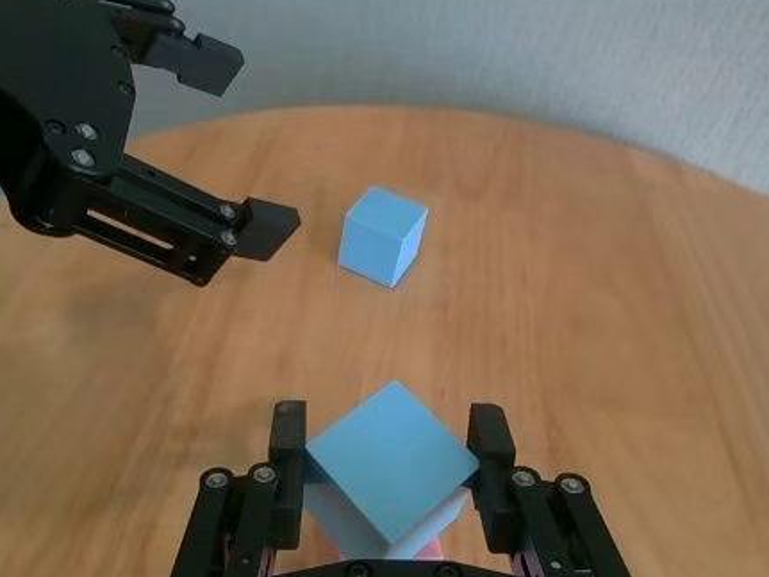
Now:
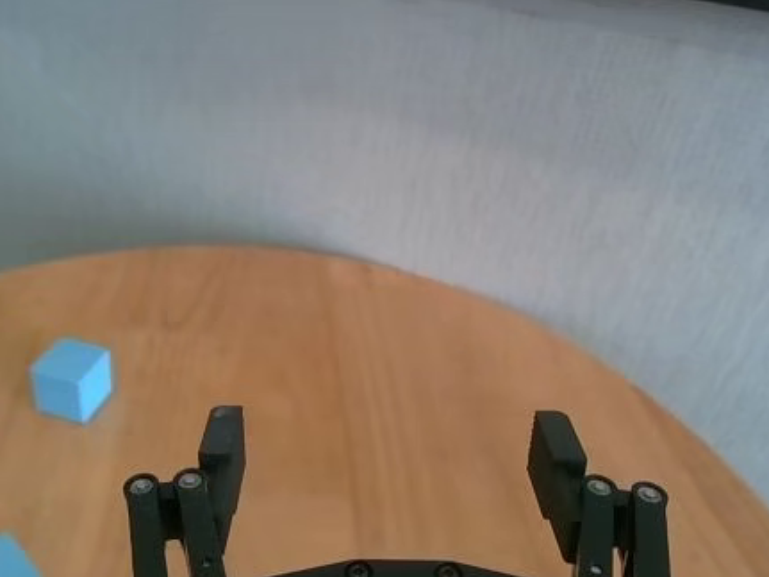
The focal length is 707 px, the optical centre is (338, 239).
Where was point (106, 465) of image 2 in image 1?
[425, 337]
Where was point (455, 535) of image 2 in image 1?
out of view
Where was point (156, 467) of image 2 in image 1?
[481, 351]
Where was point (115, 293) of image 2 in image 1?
[397, 150]
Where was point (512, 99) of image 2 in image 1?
out of view
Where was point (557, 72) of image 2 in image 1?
out of view
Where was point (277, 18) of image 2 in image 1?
out of view
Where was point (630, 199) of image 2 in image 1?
out of view
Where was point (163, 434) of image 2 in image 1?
[482, 316]
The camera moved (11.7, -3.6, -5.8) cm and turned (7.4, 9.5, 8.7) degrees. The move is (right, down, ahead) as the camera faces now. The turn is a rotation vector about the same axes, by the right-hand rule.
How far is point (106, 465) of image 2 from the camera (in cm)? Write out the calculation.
Same point in image 1: (425, 337)
Lens distortion: small
Without the rotation = (425, 337) rotated by (-7.4, -9.5, -8.7) degrees = (329, 425)
Shift in x = 329 − 106 = 223 px
Pixels from centre = 329 − 338 = -9 px
Depth = (focal length × move right − pixels from centre × move ahead) / shift = (707 × 11.7 − (-9) × (-5.8)) / 223 = (8271.9 − 52.2) / 223 = 8219.7 / 223 = 36.9 cm
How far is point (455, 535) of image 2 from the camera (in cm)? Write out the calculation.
Same point in image 1: out of view, so can't triangulate
Depth ≈ 34.8 cm
